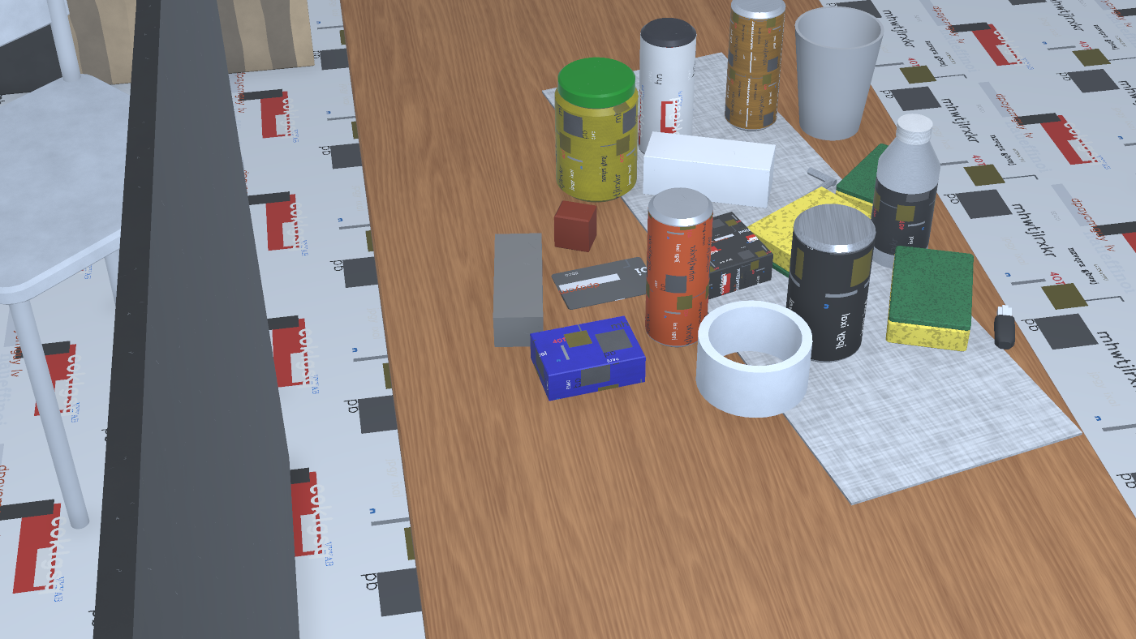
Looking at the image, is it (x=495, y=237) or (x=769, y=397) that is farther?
(x=495, y=237)

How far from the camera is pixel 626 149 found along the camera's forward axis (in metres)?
1.547

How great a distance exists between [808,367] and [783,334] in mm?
46

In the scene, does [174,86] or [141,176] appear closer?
[141,176]

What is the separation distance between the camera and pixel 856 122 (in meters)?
1.659

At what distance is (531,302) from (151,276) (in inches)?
15.79

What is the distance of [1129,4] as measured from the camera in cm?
375.0

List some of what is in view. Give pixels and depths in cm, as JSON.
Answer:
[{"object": "can", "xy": [831, 277], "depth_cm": 133.1}]

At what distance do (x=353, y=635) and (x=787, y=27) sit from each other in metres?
1.063

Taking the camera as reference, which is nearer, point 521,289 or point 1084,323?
point 521,289

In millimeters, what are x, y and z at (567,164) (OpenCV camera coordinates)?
(0, -146, 1558)

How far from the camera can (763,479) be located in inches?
50.65

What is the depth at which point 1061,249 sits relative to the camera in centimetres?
302.6

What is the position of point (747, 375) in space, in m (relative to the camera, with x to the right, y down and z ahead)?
(0.142, 0.045, 1.312)

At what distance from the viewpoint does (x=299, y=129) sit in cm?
337.2

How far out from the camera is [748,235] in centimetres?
148.3

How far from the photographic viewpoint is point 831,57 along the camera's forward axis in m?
1.593

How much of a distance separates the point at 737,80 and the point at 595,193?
0.199m
